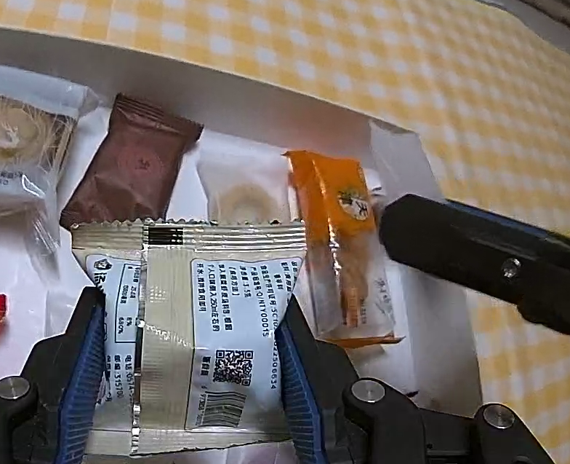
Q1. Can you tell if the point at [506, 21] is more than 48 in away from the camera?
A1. No

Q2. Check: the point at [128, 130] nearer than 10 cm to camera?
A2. No

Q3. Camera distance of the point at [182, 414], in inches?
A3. Around 3.8 in

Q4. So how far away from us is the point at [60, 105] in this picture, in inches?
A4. Around 8.0 in

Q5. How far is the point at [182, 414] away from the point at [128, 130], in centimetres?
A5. Around 17.4 cm

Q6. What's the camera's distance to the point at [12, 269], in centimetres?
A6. Around 18.5 cm

